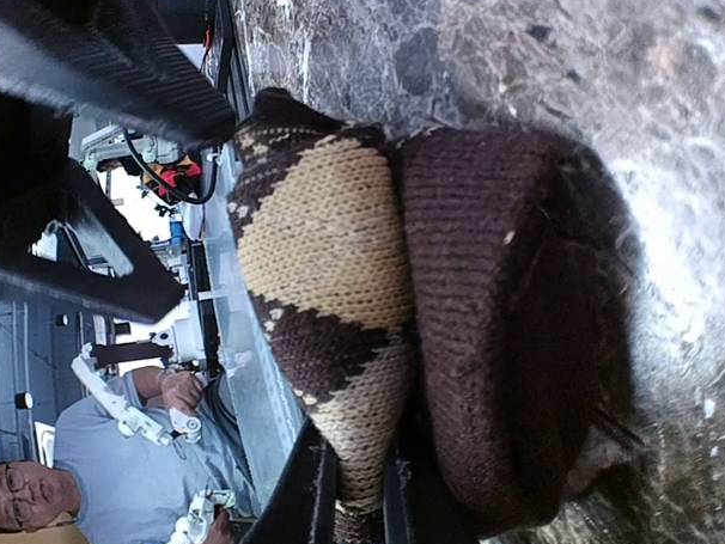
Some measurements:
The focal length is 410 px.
What's the camera's distance to the spot at 342,233 (centimeters)?
Answer: 6.7 centimetres.
Is it the case that the spot at 154,28 lies farther from the camera than the spot at 274,460? (yes/no)
Answer: No.
Compute the depth of the spot at 457,8 in camera coordinates. Answer in centimeters.
Answer: 6.7 centimetres.
depth of the spot at 361,531
Answer in centimeters.
Answer: 6.8 centimetres.
So how far away from us is the spot at 357,132 in this picture (centimeters)?
Answer: 7.0 centimetres.
What's the straight distance from the spot at 287,354 over to the spot at 274,460 (centimeters)?
Answer: 30.1 centimetres.
Between the spot at 342,233 and the spot at 361,531, how far is it (centimeters)?
Answer: 5.7 centimetres.
i need the depth for the spot at 287,354
Answer in centimeters.
Answer: 7.1 centimetres.
